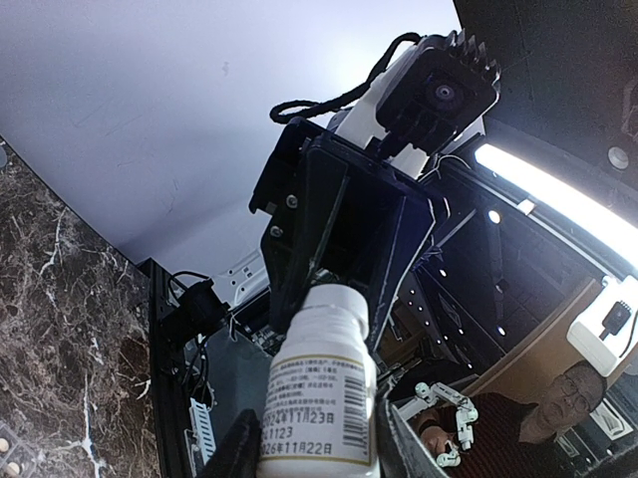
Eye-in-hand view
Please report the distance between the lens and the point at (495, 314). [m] 4.271 metres
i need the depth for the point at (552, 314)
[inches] 88.5 inches
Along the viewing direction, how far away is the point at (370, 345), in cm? 12.5 centimetres
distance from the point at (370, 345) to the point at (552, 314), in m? 2.930 metres
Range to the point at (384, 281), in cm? 13.8 centimetres
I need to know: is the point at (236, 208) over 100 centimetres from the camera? no
